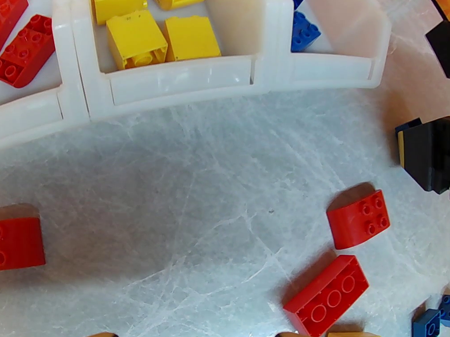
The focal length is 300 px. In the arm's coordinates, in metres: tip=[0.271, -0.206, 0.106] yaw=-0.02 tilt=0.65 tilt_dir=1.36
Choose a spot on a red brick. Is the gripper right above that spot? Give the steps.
Red brick: at (8, 246)
Spot straight below the gripper: (151, 288)
Offset right in the image: about -0.093 m
Offset up in the image: about 0.025 m
Image right, in the arm's axes = (cos(yaw), sin(yaw)) = (cos(-0.02), sin(-0.02)) = (1.000, -0.020)
Image up, in the arm's axes = (-sin(yaw), cos(yaw)) = (0.020, 1.000)
Move = offset right * image right + offset up * image up = -0.093 * (1.000, -0.020) + 0.025 * (0.020, 1.000) = (-0.092, 0.027) m
Goal = tip + move = (0.271, -0.206) + (-0.092, 0.027) = (0.179, -0.179) m
Length of the move = sqrt((-0.092)^2 + 0.027^2) = 0.096 m
Lined up (within 0.02 m)? 0.096 >= 0.02, so no
